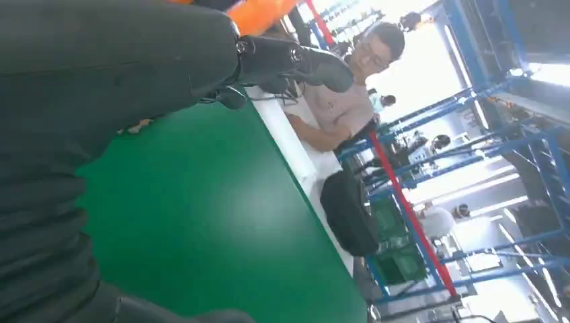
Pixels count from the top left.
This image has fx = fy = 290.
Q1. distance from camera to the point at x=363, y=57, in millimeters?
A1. Around 1171 millimeters

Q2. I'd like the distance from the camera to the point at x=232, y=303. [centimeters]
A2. Around 38.6 centimeters

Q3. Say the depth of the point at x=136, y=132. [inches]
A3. Around 14.5 inches

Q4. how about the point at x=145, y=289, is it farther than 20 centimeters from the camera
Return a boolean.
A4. True

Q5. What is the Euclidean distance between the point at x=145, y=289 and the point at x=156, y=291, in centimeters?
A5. Around 1.4 centimeters

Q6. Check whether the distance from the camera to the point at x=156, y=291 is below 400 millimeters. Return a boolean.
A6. True

